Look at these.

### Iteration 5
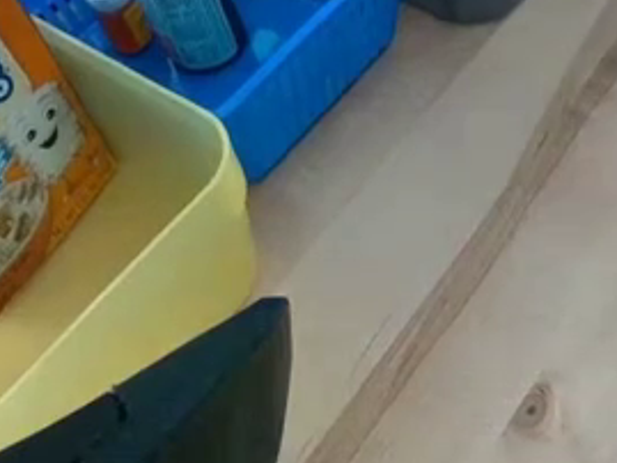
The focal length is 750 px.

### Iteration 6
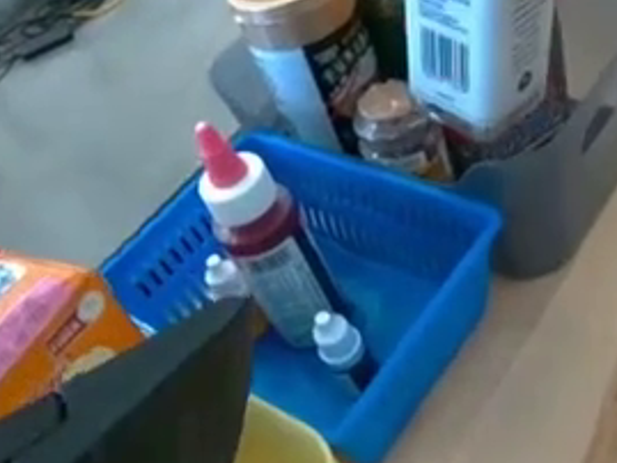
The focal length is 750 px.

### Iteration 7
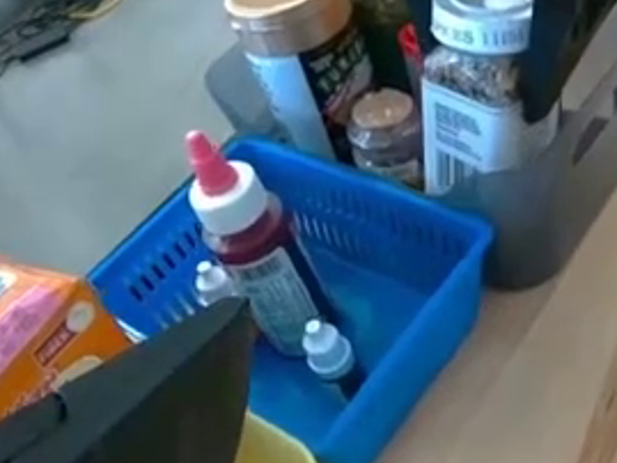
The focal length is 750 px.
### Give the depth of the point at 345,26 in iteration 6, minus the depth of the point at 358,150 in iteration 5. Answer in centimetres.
7.1 centimetres.

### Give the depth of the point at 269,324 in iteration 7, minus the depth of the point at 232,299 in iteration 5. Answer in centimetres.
7.9 centimetres.

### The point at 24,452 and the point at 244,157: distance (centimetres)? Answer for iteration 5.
19.6 centimetres.

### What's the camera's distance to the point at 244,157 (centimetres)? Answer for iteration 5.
25.8 centimetres.

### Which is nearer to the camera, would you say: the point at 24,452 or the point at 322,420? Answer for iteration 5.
The point at 24,452.

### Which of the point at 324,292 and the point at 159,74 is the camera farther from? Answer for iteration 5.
The point at 159,74.

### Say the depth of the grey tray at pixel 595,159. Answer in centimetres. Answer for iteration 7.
30.9 centimetres.

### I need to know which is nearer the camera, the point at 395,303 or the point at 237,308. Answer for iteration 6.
The point at 237,308.

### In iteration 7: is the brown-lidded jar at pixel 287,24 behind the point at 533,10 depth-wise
Yes.

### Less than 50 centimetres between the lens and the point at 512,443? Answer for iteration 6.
Yes.

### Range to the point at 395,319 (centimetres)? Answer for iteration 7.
34.0 centimetres.

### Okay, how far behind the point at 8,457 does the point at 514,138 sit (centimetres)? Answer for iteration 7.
20.6 centimetres.

